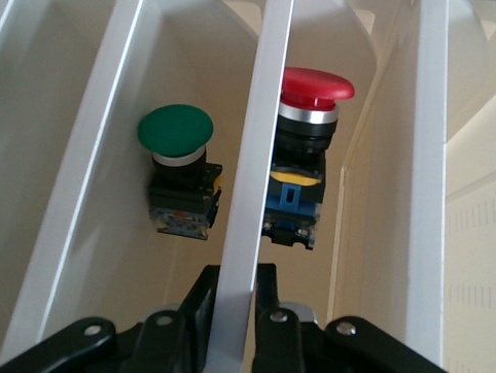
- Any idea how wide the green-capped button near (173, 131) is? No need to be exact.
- 0.04 m
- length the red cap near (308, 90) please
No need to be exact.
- 0.03 m
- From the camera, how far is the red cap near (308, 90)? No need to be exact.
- 0.16 m
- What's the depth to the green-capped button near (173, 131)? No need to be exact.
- 0.20 m
